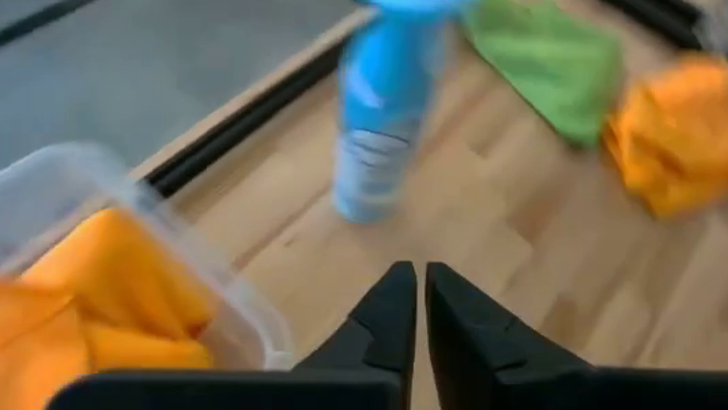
**Is the gap between the camera and the spot at 476,373 smaller than 10 centimetres?
1: Yes
2: No**
1

**Is the gap between the camera and the spot at 528,354 smaller than 3 centimetres?
1: Yes
2: No**
2

**Is the gap between the camera and the spot at 374,10 smaller than 10 centimetres?
1: No
2: Yes**
1

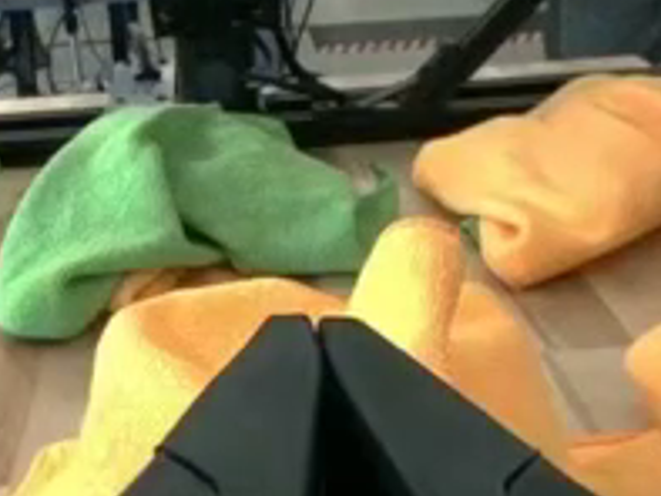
**Is the gap between the camera and the spot at 65,360 smaller than 32 centimetres?
1: No
2: Yes**
1

**Is the gap between the camera and the spot at 62,192 smaller than 100 centimetres?
1: Yes
2: No**
1

**Is the gap between the camera and the spot at 575,373 smaller than 20 centimetres?
1: No
2: Yes**
1

